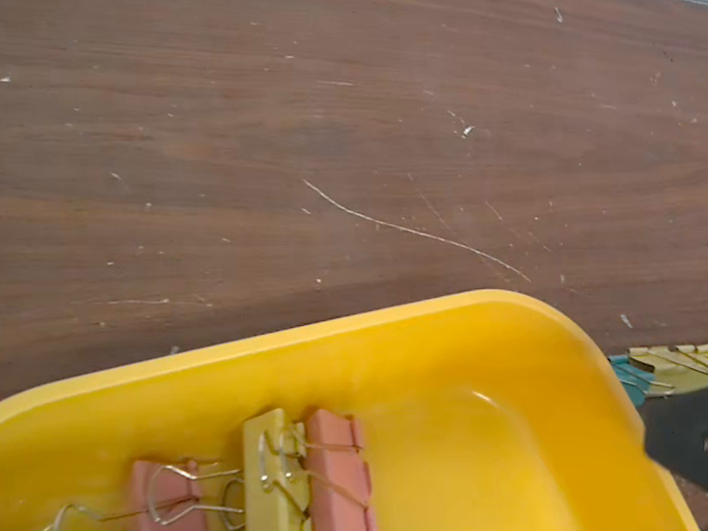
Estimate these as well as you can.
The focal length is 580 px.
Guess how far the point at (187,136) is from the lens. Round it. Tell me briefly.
The distance between the lens and the point at (187,136) is 13 inches.
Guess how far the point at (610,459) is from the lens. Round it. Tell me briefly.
The distance between the lens and the point at (610,459) is 9 inches.
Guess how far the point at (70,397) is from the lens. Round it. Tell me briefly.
The distance between the lens and the point at (70,397) is 7 inches.
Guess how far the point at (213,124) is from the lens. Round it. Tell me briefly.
The distance between the lens and the point at (213,124) is 13 inches.
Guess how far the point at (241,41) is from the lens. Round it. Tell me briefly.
The distance between the lens and the point at (241,41) is 15 inches.
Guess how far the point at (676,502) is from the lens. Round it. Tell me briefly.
The distance between the lens and the point at (676,502) is 8 inches.
